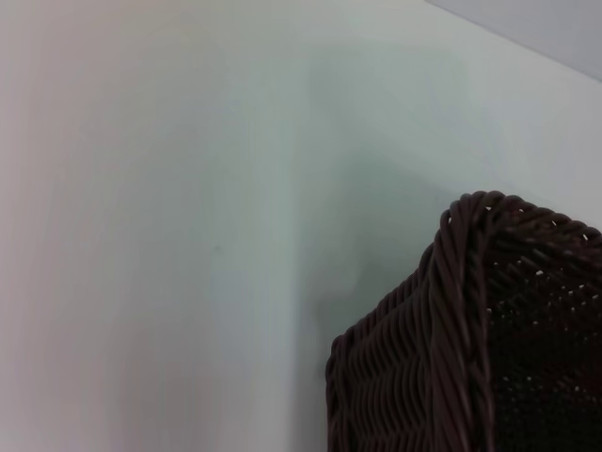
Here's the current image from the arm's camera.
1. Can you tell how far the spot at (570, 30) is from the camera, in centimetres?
46.4cm.
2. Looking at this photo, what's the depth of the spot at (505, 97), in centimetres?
42.5cm.
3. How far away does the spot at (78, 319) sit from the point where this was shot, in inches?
9.0in.
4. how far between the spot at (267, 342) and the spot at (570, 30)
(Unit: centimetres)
37.4cm.
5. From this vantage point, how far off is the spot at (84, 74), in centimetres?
26.8cm.
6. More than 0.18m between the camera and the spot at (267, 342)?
Yes.
